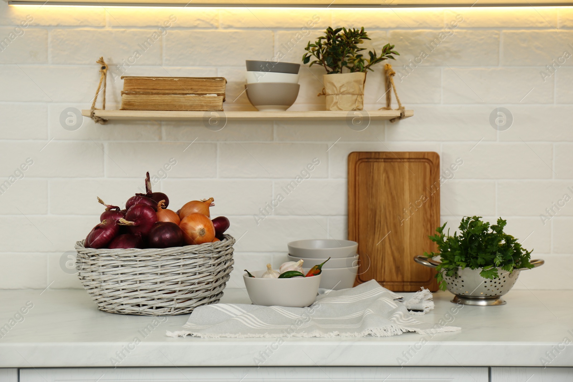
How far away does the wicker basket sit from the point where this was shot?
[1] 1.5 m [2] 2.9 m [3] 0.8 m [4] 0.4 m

1

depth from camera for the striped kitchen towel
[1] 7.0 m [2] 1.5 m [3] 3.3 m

2

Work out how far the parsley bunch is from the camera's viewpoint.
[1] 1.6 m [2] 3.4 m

1

